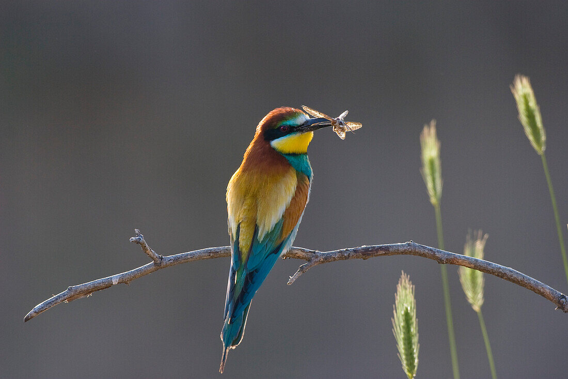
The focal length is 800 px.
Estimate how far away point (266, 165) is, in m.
0.76
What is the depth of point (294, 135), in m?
0.78
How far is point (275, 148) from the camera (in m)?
0.78
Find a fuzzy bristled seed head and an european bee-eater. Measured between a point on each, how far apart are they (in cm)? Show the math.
Fuzzy bristled seed head: pixel (406, 326), depth ≈ 58.9 cm
European bee-eater: pixel (265, 210), depth ≈ 72.3 cm
Gap across the image ≈ 13.5 cm
Depth gap = 72.3 - 58.9 = 13.4 cm
Distance = √(gap across the image² + depth gap²) = √(13.5² + 13.4²) = 19.0 cm
